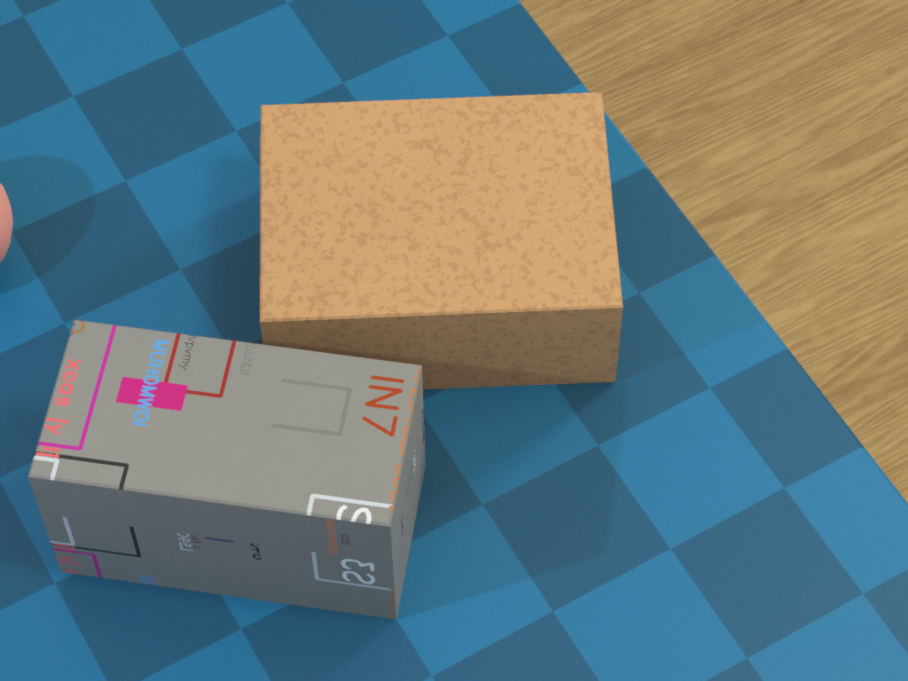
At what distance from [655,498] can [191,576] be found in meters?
0.175

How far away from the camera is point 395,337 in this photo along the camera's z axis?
848 millimetres

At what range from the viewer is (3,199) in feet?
2.901

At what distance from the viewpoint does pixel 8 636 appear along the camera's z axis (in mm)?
827

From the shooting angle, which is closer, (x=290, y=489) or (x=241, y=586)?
(x=290, y=489)

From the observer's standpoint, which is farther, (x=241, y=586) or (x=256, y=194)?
(x=256, y=194)

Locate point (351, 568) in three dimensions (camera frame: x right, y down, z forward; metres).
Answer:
(-0.036, 0.080, 0.799)

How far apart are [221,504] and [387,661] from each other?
0.308 ft

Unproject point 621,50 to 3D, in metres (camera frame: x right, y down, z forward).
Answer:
(0.151, -0.261, 2.063)

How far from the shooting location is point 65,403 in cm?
79.3

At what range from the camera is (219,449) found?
783mm

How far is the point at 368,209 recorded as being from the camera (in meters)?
0.861

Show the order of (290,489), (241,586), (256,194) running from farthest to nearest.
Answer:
1. (256,194)
2. (241,586)
3. (290,489)

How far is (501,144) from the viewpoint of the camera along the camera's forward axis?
0.876 metres

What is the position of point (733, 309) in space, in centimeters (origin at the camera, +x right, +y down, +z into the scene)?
(11.0, -1.2, 90.0)

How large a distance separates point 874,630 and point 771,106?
1.249 m

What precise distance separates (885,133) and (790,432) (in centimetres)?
118.9

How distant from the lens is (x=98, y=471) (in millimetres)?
779

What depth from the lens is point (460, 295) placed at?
0.840 m

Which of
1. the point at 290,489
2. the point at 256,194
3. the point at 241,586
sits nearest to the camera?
the point at 290,489

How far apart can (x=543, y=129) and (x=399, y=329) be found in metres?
0.101

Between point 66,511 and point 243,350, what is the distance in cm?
8.3
